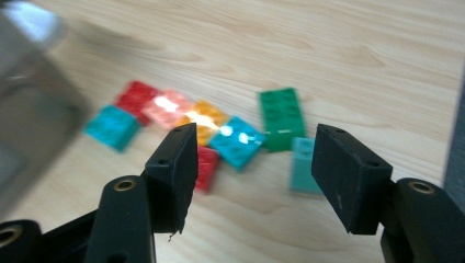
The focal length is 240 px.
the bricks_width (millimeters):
34
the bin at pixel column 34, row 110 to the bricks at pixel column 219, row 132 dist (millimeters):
200
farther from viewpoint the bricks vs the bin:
bin
